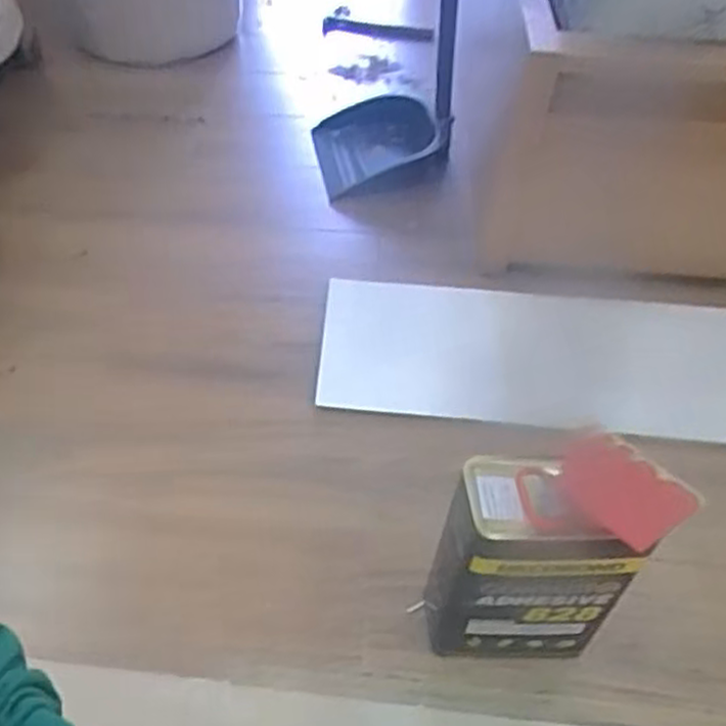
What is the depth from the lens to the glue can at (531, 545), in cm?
74.6
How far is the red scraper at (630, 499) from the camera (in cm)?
65.2
